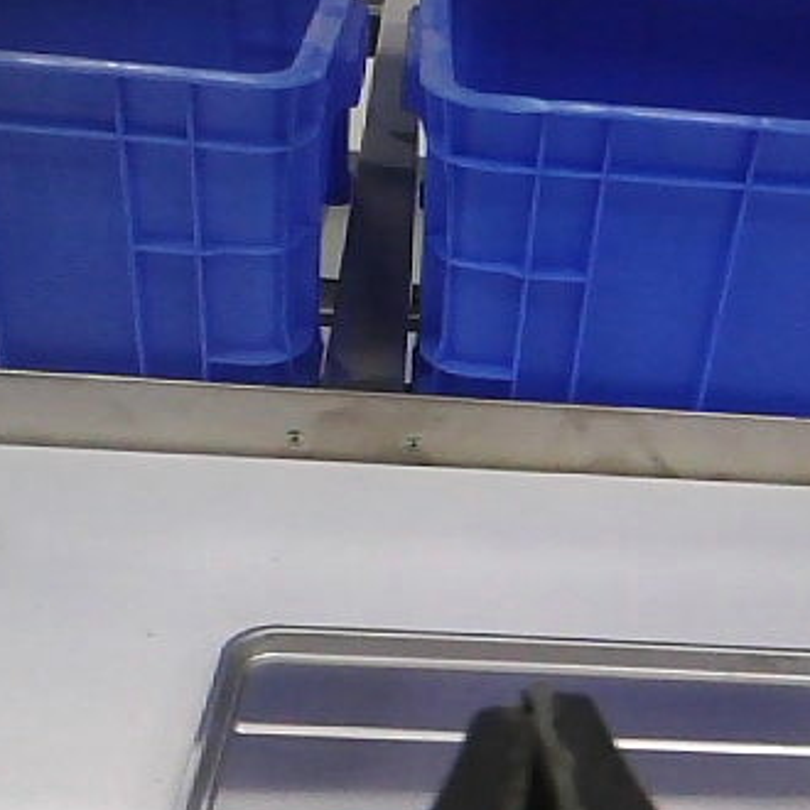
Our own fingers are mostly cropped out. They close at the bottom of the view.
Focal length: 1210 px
Input: Align with the tray near 774,754: left or right?
Output: right
Input: How much more forward travel do the fingers need to be level with the tray near 774,754 in mm?
Output: 253
